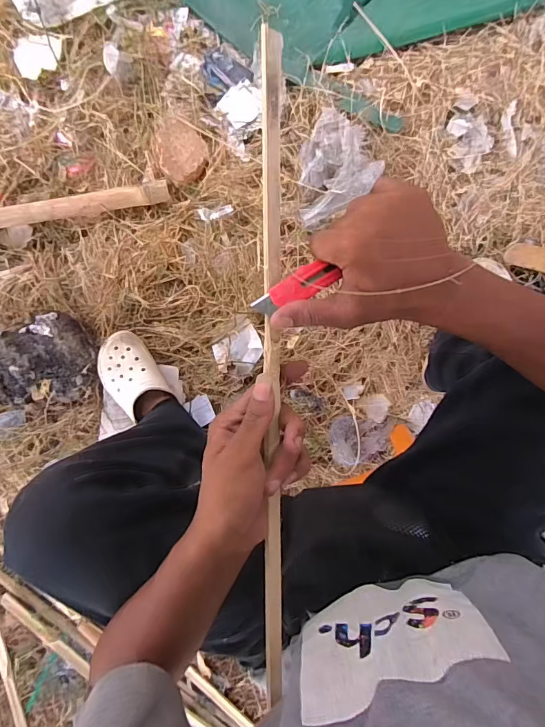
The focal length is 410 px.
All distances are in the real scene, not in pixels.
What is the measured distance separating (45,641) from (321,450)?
671 mm

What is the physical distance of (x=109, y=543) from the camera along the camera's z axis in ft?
1.279

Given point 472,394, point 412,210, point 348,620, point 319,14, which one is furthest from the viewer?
point 319,14

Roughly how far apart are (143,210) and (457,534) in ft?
2.519

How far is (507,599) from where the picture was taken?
0.340 metres

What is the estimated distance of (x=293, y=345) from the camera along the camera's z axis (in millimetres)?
795

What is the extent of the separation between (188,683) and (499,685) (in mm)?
781

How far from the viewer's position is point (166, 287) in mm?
812

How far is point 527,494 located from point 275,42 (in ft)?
1.520

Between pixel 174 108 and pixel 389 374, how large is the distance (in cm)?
68.0

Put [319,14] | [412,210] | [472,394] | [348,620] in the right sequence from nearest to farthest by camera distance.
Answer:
[412,210] < [348,620] < [472,394] < [319,14]

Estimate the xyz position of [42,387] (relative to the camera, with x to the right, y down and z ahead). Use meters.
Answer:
(-0.426, 0.044, 0.755)

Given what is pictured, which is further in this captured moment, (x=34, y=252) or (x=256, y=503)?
(x=34, y=252)

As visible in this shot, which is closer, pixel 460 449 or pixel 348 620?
pixel 348 620

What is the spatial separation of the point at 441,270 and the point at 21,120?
940 millimetres

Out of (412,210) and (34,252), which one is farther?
(34,252)

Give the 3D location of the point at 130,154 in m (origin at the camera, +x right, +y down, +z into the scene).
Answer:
(-0.281, -0.416, 0.809)

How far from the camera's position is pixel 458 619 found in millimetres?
309

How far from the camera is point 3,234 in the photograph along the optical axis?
829 millimetres

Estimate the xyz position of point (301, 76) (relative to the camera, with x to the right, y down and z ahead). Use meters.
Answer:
(0.057, -0.553, 0.785)

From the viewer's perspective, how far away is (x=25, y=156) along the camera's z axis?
2.730 feet

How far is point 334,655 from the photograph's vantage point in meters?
0.321

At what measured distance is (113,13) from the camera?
79.4 cm
